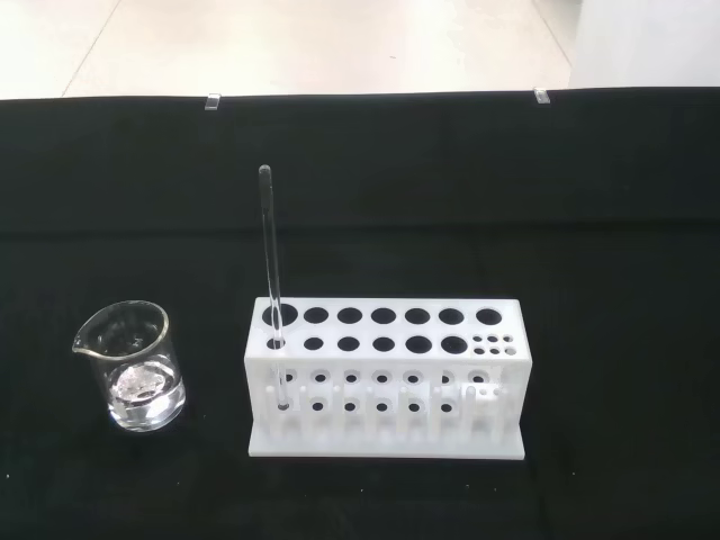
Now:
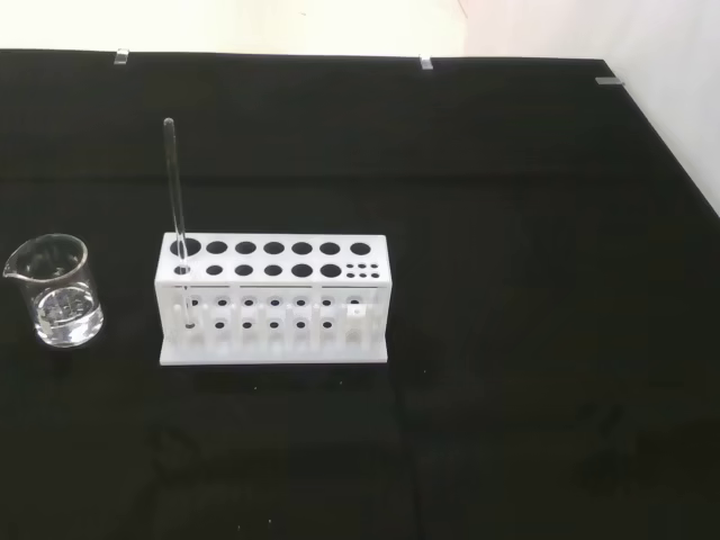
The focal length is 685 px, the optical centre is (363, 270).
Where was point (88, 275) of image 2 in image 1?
[169, 347]
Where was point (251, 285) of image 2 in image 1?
[357, 362]
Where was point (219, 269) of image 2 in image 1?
[319, 342]
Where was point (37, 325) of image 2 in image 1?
[111, 406]
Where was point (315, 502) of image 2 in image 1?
out of view
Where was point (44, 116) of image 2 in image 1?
[131, 166]
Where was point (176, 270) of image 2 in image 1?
[269, 344]
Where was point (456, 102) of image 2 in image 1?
[580, 139]
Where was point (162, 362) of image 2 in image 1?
[251, 453]
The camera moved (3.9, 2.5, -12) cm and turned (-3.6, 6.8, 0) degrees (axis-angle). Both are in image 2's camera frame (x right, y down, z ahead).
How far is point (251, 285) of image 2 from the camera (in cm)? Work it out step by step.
Match in image 1: (357, 362)
Lens distortion: small
Corrected for the turn = (357, 362) rotated by (3.6, -6.8, 0) degrees = (276, 319)
Shift in y = 319 − 285 = 34 px
Pixels from centre = 319 − 270 = 49 px
Depth = (focal length × move down − pixels from centre × move ahead) / shift = (685 × 2.5 − 49 × (-12)) / 34 = (1712.5 − (-588)) / 34 = 2300.5 / 34 = 67.7 cm
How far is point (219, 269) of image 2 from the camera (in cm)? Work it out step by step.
Match in image 1: (319, 342)
Lens distortion: small
Corrected for the turn = (319, 342) rotated by (3.6, -6.8, 0) degrees = (237, 299)
Shift in y = 299 − 269 = 30 px
Pixels from centre = 299 − 270 = 29 px
Depth = (focal length × move down − pixels from centre × move ahead) / shift = (685 × 2.5 − 29 × (-12)) / 30 = (1712.5 − (-348)) / 30 = 2060.5 / 30 = 68.7 cm
